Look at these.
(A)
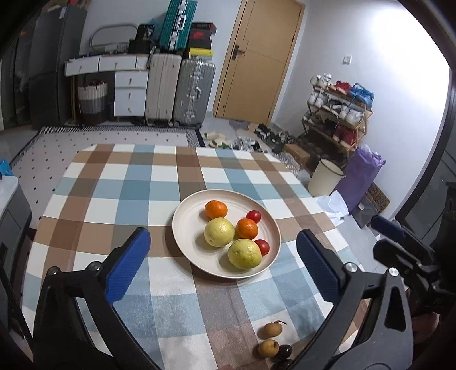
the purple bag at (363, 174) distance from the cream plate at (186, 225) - 5.6 ft
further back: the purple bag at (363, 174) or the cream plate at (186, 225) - the purple bag
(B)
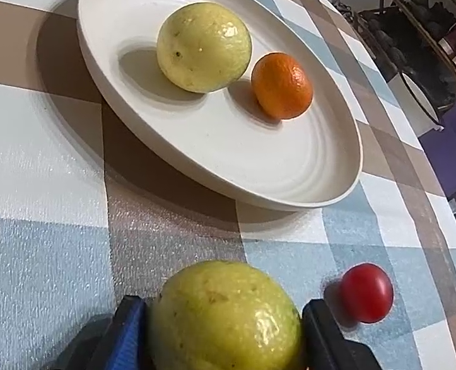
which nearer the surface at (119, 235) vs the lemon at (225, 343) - the lemon at (225, 343)
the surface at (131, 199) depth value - 0.6 ft
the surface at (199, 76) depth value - 0.7 ft
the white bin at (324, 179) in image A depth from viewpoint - 4.9 ft
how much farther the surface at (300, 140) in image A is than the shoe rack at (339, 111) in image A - 2.0 ft
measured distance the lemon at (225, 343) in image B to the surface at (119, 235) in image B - 0.3 ft
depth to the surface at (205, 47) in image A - 5.6 ft
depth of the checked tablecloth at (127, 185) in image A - 1.4 ft
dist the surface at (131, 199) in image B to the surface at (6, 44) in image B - 0.4 ft
